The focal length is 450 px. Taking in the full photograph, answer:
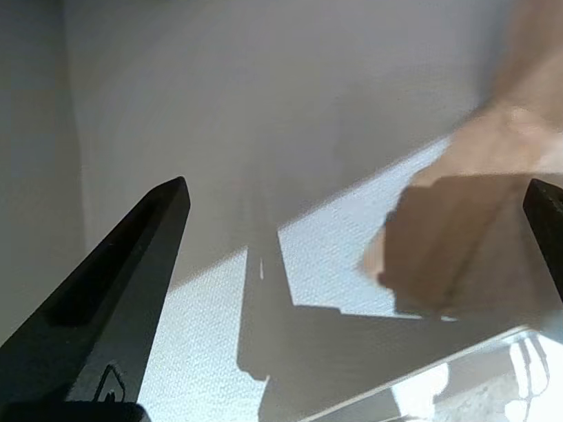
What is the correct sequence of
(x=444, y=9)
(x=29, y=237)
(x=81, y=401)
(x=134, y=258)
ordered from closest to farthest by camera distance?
1. (x=81, y=401)
2. (x=134, y=258)
3. (x=444, y=9)
4. (x=29, y=237)

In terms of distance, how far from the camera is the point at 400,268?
16.4 centimetres

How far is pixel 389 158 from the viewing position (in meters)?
0.180

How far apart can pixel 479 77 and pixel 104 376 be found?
0.168m

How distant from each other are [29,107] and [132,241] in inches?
10.31

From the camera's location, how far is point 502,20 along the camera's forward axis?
0.178 metres

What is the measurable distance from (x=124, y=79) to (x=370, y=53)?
0.507 feet

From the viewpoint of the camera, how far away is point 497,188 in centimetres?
15.4

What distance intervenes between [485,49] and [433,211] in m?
0.073

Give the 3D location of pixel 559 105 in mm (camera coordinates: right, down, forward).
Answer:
(99, -38, 153)

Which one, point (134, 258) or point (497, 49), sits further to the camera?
point (497, 49)

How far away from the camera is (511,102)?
0.523ft

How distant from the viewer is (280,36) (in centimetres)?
23.2

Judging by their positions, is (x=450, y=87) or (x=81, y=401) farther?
(x=450, y=87)

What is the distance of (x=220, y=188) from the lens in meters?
0.217

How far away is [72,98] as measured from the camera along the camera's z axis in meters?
0.296

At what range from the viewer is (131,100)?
0.885 ft

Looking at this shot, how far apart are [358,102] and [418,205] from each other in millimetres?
58

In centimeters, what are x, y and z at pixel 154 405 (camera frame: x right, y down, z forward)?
(-5.3, 8.2, 19.5)

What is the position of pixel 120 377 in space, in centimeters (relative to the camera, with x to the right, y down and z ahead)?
(-2.9, 3.0, 8.4)

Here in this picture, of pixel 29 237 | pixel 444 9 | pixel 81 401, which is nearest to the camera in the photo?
pixel 81 401

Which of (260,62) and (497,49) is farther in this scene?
(260,62)
